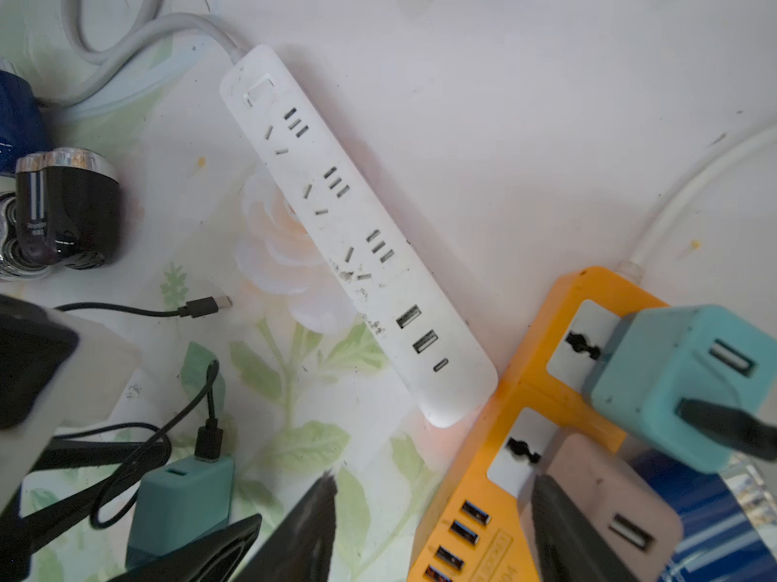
Determine if the white power strip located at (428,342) sits right or left of the teal adapter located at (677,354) in the picture.
=> left
To reach the white power strip, which is stationary, would the teal adapter move closer to the camera or farther from the camera?
=> farther
